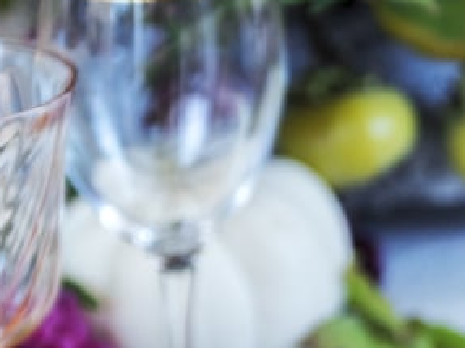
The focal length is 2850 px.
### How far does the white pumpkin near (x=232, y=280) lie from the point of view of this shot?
about 108.0 centimeters

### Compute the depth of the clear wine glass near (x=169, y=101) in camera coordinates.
about 102.1 centimeters

